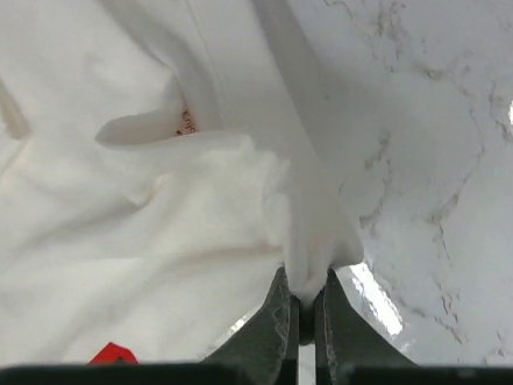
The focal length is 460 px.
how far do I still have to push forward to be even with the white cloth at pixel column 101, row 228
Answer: 5.5 centimetres
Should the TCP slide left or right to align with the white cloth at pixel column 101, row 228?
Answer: left
